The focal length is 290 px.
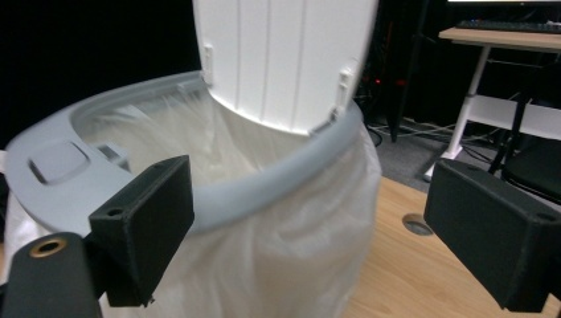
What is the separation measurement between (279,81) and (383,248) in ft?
0.98

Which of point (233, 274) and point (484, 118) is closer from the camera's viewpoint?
point (233, 274)

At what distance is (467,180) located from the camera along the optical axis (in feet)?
0.24

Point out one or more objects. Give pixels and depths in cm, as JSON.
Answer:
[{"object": "thin plastic bag", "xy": [291, 244], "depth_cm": 15.0}]

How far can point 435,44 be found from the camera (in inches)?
69.08

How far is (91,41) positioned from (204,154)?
71.6cm

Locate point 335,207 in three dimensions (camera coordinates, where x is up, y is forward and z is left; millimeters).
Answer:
(-30, 176, -34)

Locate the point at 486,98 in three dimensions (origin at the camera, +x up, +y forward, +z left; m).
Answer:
(0.330, 1.571, -1.135)

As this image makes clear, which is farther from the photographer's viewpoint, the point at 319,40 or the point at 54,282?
the point at 319,40

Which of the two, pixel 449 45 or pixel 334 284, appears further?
pixel 449 45

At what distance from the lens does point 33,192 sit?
13.1cm

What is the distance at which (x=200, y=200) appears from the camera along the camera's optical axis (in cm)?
12.1

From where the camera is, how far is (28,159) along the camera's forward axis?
153 millimetres

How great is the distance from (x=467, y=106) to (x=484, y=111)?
0.315ft

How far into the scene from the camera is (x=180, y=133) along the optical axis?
29.5 cm

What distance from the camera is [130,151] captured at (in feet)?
0.85

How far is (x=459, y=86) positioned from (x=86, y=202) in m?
2.19

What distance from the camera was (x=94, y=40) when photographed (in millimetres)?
795
